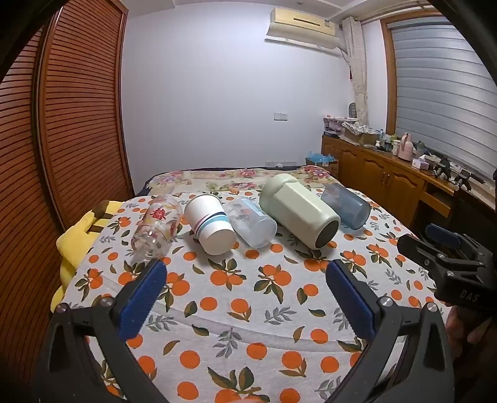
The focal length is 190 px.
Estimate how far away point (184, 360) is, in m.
0.14
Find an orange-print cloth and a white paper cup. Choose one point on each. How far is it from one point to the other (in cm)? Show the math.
Orange-print cloth: at (244, 322), depth ≈ 18.5 cm
White paper cup: at (204, 213), depth ≈ 28.4 cm
Difference in the image plane ≈ 13.4 cm
Depth difference = 28.4 − 18.5 = 9.9 cm
Straight-line distance = √(difference in the image plane² + depth difference²) = √(13.4² + 9.9²) = 16.7 cm
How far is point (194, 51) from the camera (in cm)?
156.3
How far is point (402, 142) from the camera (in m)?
1.18
